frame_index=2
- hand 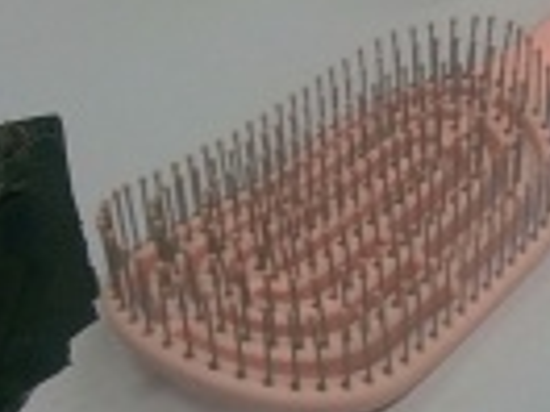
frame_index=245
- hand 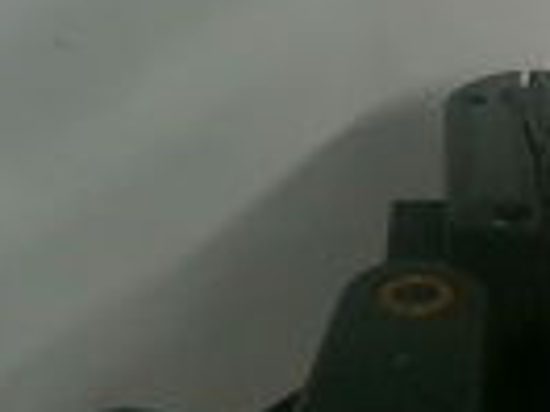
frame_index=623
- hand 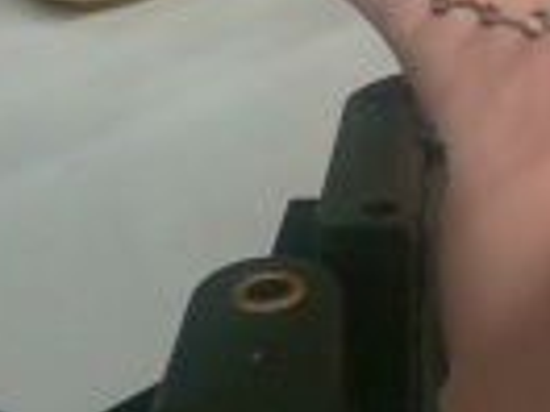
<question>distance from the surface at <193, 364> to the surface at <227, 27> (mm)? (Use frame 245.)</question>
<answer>The direct distance between the surface at <193, 364> and the surface at <227, 27> works out to 42 millimeters.</answer>
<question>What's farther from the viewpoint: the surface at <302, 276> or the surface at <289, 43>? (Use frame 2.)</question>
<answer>From the camera's viewpoint, the farther of the surface at <302, 276> and the surface at <289, 43> is the surface at <289, 43>.</answer>
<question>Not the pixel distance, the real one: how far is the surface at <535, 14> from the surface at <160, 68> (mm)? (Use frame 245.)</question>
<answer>The real-world distance between the surface at <535, 14> and the surface at <160, 68> is approximately 49 millimeters.</answer>
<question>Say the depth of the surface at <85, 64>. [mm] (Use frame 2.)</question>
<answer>The z-distance from the camera to the surface at <85, 64> is 304 millimeters.</answer>
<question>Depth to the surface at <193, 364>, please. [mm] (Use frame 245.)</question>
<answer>The estimated depth of the surface at <193, 364> from the camera is 113 millimeters.</answer>
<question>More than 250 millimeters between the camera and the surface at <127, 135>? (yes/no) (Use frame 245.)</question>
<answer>No</answer>
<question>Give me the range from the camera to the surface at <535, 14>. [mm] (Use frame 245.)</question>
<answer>In camera coordinates, the surface at <535, 14> has a depth of 115 millimeters.</answer>
